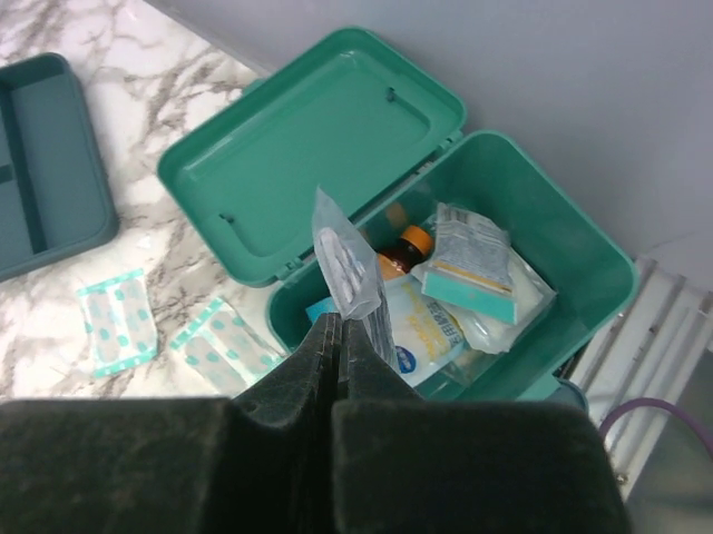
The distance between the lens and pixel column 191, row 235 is 0.427 m.
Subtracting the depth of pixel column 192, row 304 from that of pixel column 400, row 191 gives -0.109 m.
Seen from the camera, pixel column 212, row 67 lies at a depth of 0.469 m.
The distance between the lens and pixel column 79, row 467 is 0.030 m.
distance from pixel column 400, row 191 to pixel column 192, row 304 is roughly 0.233 m
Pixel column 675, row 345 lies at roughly 0.398 m from the camera.
